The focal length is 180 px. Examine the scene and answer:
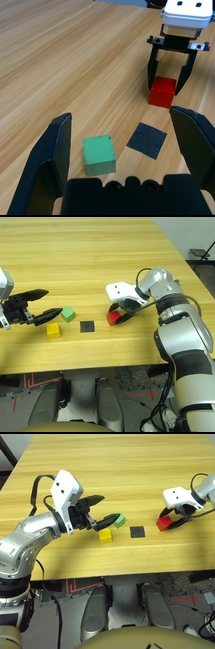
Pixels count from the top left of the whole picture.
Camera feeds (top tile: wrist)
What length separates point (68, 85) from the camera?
14.75 inches

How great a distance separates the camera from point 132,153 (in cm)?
27.3

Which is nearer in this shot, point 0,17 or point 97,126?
point 97,126

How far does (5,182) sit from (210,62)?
1.532ft

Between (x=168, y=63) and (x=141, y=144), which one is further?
(x=168, y=63)

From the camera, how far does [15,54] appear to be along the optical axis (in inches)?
17.98

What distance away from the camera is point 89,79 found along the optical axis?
0.389 metres

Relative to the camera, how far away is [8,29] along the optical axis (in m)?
0.555

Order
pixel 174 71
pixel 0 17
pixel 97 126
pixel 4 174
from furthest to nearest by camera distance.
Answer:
pixel 0 17 > pixel 174 71 > pixel 97 126 > pixel 4 174

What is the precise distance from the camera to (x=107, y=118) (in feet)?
1.041

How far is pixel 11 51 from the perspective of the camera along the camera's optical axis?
467mm

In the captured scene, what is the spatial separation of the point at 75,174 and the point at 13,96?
0.211 m

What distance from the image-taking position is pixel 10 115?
317 millimetres

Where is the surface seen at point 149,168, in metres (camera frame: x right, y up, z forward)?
(0.061, -0.088, 0.258)

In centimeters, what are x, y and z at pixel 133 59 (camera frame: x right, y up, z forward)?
(6.4, 11.6, 43.4)

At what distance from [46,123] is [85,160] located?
11.8 centimetres

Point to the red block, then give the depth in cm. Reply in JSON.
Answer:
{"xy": [162, 91], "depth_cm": 31.5}

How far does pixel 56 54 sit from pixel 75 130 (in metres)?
0.248
